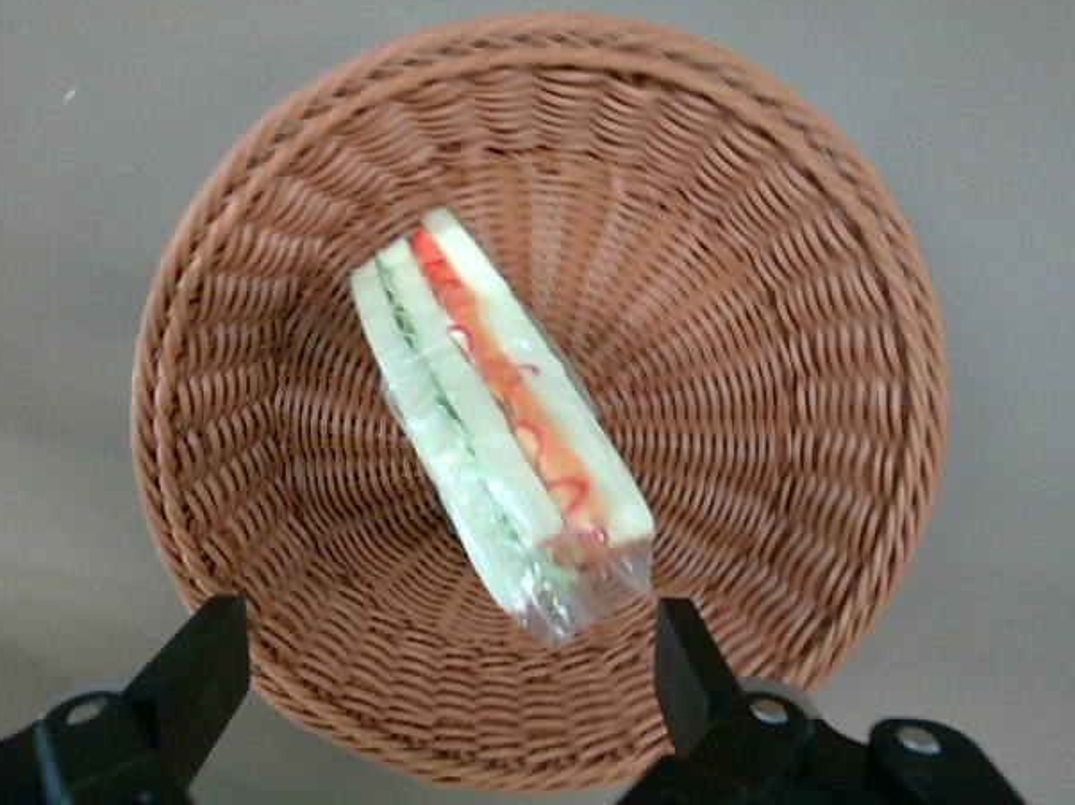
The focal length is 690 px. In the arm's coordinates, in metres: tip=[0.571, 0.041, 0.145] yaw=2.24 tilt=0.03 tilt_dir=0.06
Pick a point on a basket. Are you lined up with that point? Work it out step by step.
Basket: pixel (790, 216)
Going straight down, the gripper lands at: (466, 553)
Gap right in the picture ≈ 0.114 m
Gap up in the picture ≈ 0.094 m
Picture right, in the arm's axes = (cos(yaw), sin(yaw)) = (cos(2.24), sin(2.24)) = (-0.620, 0.784)
Picture up, in the arm's axes = (-sin(yaw), cos(yaw)) = (-0.784, -0.620)
Move = gap right * picture right + gap up * picture up = 0.114 * (-0.620, 0.784) + 0.094 * (-0.784, -0.620) = (-0.144, 0.031) m
Goal = tip + move = (0.571, 0.041) + (-0.144, 0.031) = (0.427, 0.072) m
Length of the move = sqrt((-0.144)^2 + 0.031^2) = 0.147 m
Lined up (within 0.02 m)? 0.147 >= 0.02, so no
